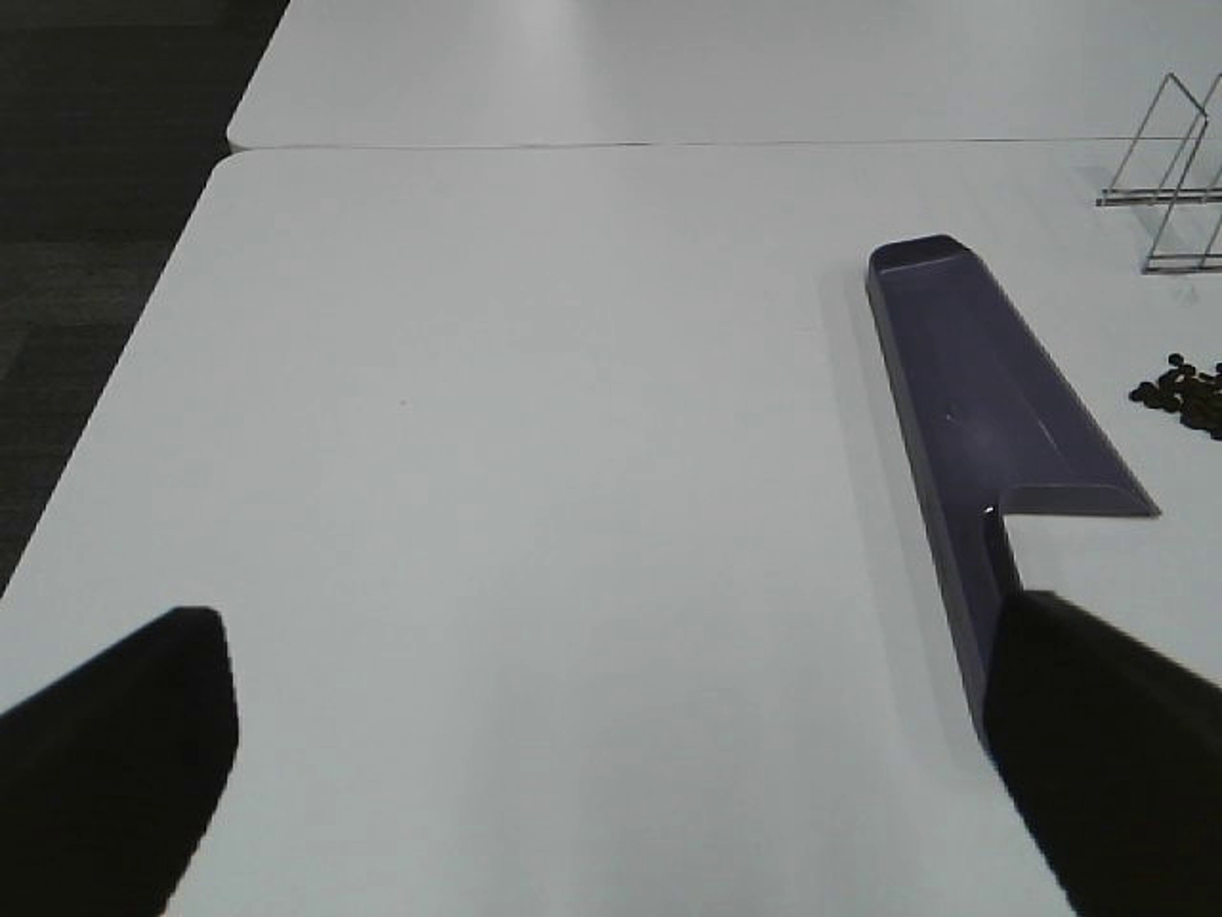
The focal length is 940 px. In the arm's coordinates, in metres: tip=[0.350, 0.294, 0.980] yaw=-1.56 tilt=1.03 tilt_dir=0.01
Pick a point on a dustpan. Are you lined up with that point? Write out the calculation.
Dustpan: at (984, 411)
Spot straight below the gripper: below the image
Error right in the image: about 0.199 m
Error up in the image: about 0.255 m
Image right, in the arm's axes = (cos(yaw), sin(yaw)) = (cos(-1.56), sin(-1.56)) = (0.011, -1.000)
Image up, in the arm's axes = (-sin(yaw), cos(yaw)) = (1.000, 0.011)
Move = error right * image right + error up * image up = 0.199 * (0.011, -1.000) + 0.255 * (1.000, 0.011) = (0.257, -0.196) m
Target = tip + move = (0.350, 0.294) + (0.257, -0.196) = (0.607, 0.098) m
Distance to move = sqrt(0.257^2 + (-0.196)^2) = 0.323 m
Lined up (within 0.02 m)? 0.323 >= 0.02, so no
